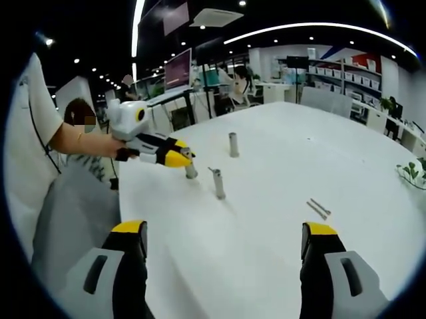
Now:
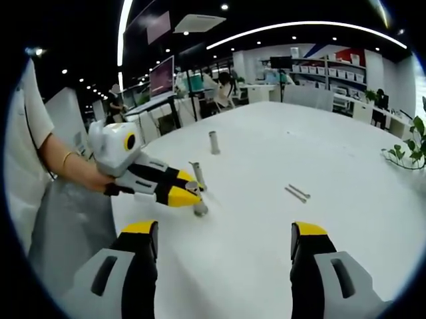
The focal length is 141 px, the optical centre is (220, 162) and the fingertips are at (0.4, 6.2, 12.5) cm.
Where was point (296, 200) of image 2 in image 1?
[317, 216]
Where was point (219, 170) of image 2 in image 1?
[237, 174]
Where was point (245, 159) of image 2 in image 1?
[265, 166]
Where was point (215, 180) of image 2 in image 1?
[233, 185]
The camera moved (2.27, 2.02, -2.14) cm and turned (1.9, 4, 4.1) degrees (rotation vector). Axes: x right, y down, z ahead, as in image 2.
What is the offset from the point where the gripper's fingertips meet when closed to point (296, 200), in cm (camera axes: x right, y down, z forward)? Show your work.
Same point in image 1: (317, 216)
Lens distortion: too large to triangulate
Depth by eye ~ 22.0 cm
Right of the camera ~ 13.8 cm
Down from the camera ~ 7.0 cm
Offset = (right, down, depth) - fingertips = (13.8, 7.0, 22.0) - (0.4, 6.2, 12.5) = (13.4, 0.8, 9.5) cm
Between the fingers? no
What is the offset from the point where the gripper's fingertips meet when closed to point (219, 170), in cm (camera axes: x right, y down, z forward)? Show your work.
Same point in image 1: (237, 174)
Lens distortion: small
Without the rotation = (237, 174) rotated by (-1.9, -4, -4.1) degrees = (228, 178)
Shift in x = 228 - 219 = 9 px, too small to triangulate
Depth by eye ~ 33.8 cm
Right of the camera = (x - centre x) * depth / focal length = (219 - 220) * 33.8 / 141 = -0.2 cm
Down from the camera = (y - centre y) * depth / focal length = (170 - 162) * 33.8 / 141 = 1.9 cm
Offset = (right, down, depth) - fingertips = (-0.2, 1.9, 33.8) - (0.4, 6.2, 12.5) = (-0.6, -4.3, 21.3) cm
Between the fingers? no
